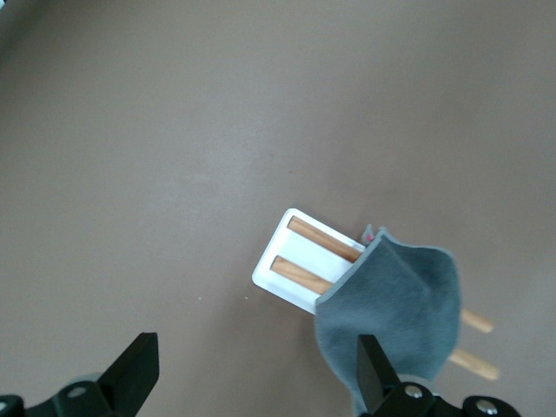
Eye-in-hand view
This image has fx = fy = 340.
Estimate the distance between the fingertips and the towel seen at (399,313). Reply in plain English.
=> 17.1cm.
